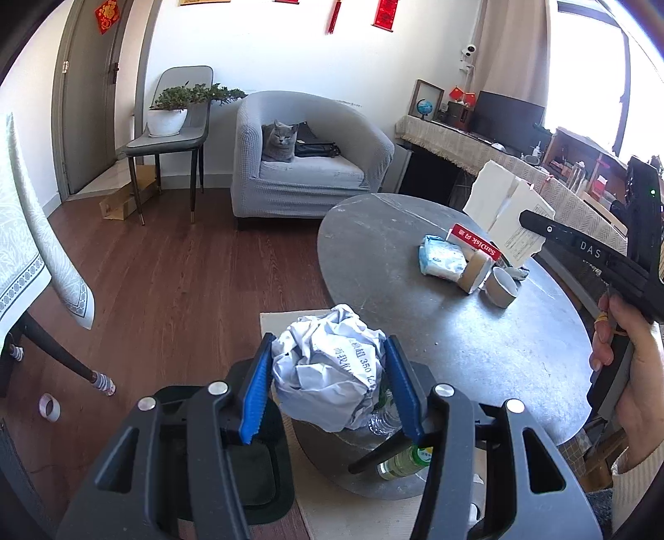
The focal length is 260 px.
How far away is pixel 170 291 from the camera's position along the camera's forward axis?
79.8cm

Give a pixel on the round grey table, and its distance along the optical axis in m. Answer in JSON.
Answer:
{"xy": [477, 344], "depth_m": 0.202}

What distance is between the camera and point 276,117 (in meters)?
1.17

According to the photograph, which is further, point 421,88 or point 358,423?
point 421,88

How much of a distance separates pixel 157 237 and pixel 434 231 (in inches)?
46.48

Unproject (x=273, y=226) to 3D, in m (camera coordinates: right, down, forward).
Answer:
(-0.285, -0.247, 1.261)

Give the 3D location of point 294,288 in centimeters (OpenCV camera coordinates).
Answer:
(-13.2, 5.1, 95.3)

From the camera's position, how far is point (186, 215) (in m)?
1.19

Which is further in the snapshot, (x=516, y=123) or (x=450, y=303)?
(x=516, y=123)

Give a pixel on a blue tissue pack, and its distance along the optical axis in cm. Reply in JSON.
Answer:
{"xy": [440, 261], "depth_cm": 26.0}

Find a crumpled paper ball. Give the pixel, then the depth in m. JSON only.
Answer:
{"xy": [330, 365], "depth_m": 0.095}

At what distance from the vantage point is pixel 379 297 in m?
0.23

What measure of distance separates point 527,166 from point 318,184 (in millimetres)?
920

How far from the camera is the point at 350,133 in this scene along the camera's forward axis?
1175mm

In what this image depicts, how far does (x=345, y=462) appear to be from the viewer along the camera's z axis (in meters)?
0.41

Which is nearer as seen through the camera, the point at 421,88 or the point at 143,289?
the point at 143,289

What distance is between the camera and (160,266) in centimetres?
87.9

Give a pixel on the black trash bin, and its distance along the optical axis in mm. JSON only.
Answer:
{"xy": [256, 468], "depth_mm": 449}

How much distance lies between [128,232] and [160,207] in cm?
28.8

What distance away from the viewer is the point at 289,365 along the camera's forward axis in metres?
0.10

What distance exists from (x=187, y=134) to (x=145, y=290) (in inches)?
30.49
